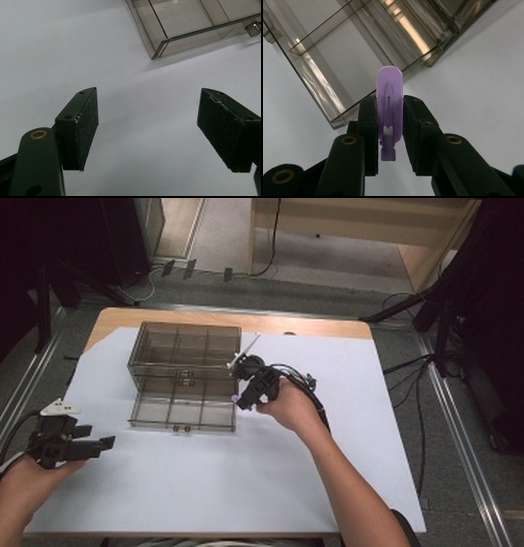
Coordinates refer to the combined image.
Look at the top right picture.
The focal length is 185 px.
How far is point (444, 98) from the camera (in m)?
0.158
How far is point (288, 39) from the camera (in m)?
0.175
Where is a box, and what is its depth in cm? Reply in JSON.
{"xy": [336, 63], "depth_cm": 16.9}
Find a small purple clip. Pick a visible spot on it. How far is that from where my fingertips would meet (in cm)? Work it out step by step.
Where the fingertips would meet: pixel (389, 112), depth ≈ 11.2 cm
Small purple clip: pixel (390, 101), depth ≈ 8.6 cm
Ahead = object depth − fingertip depth = 8.6 − 11.2 = -2.6 cm
Right of the fingertips ≈ -0.2 cm
Down from the fingertips ≈ -0.7 cm
Total distance = √(ahead² + right² + down²) = √((-2.6)² + (-0.2)² + (-0.7)²) = 2.7 cm
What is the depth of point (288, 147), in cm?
17.3
